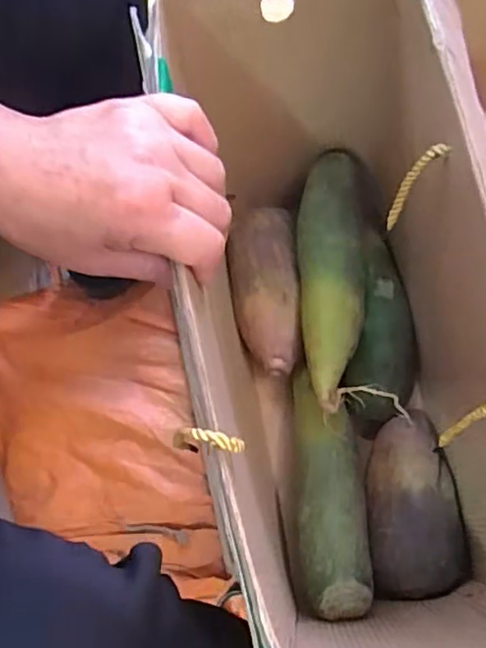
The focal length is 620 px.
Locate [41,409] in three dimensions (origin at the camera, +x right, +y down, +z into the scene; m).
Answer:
(-0.201, 0.090, 0.634)

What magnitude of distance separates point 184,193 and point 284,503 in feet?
0.93

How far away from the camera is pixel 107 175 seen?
0.28 metres

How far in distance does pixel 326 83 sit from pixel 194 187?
0.19 meters

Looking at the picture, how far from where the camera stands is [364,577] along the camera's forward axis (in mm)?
405

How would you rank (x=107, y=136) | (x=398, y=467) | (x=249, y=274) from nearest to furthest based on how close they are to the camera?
(x=107, y=136), (x=398, y=467), (x=249, y=274)

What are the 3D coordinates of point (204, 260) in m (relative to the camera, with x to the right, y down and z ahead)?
(-0.017, -0.028, 0.302)

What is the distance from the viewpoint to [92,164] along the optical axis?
0.28m

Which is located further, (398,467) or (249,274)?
(249,274)

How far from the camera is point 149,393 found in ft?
2.15

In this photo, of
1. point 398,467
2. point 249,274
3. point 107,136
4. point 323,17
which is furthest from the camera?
point 249,274

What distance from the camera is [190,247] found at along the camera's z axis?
295 millimetres

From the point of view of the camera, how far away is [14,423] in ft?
2.07

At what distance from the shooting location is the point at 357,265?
0.47 meters

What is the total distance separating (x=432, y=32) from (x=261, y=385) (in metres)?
0.31

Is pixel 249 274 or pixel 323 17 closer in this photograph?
pixel 323 17

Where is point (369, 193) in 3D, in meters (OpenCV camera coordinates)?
(0.106, -0.104, 0.519)

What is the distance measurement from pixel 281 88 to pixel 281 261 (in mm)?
122

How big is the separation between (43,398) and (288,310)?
29.4cm

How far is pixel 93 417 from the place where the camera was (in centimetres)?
63.2

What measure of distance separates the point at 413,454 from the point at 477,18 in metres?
0.43

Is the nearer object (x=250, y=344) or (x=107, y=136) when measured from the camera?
(x=107, y=136)

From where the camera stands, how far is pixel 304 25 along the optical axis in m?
0.41
